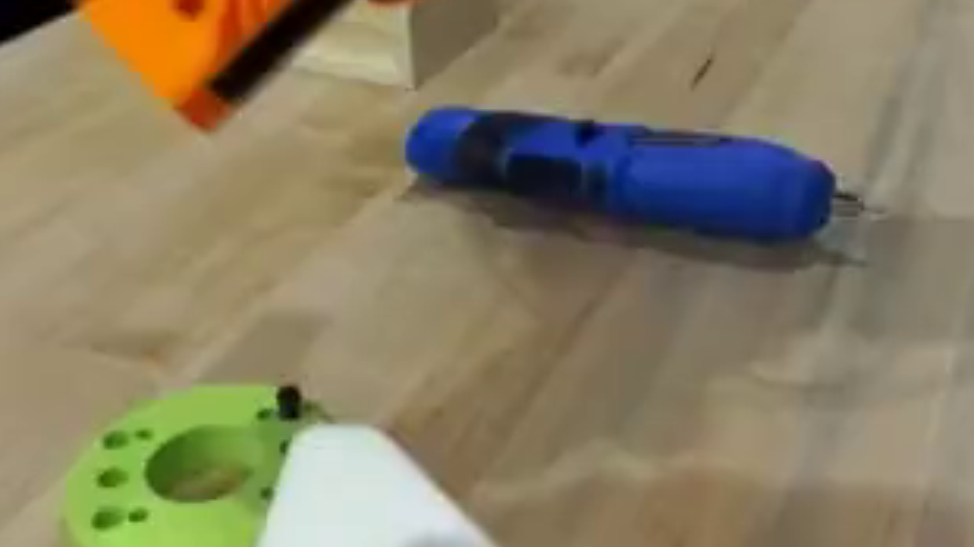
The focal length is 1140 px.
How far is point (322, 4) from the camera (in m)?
0.263
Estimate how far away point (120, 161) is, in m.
0.595
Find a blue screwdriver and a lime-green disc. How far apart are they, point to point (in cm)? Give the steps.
Blue screwdriver: pixel (708, 183), depth ≈ 51.0 cm
Lime-green disc: pixel (171, 479), depth ≈ 38.9 cm
Difference in the image plane ≈ 22.5 cm
Depth difference = 51.0 − 38.9 = 12.1 cm
Straight-line distance = √(difference in the image plane² + depth difference²) = √(22.5² + 12.1²) = 25.5 cm
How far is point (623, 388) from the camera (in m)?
0.446
